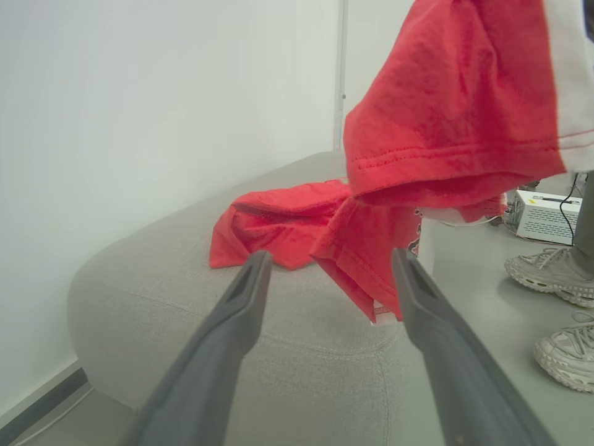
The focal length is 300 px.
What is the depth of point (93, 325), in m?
0.444
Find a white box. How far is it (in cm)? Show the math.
Position in the image: (535, 218)
Edges: (539, 239), (547, 194)
Size in the image = sqrt((547 - 539)^2 + (239 - 194)^2) = 46 px
True size: about 19.4 cm
Depth = focal length * true size / size in the image = 300 * 19.4 / 46 = 126.5 cm
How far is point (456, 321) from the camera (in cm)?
7.4
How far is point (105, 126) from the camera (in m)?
0.595
